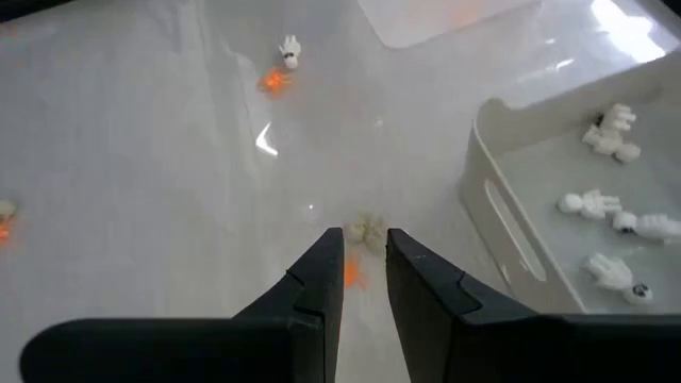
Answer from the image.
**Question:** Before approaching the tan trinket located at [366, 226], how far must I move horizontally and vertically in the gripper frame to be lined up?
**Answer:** 0.4 in to the right and 2.2 in down

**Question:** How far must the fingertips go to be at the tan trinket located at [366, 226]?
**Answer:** approximately 5.5 in

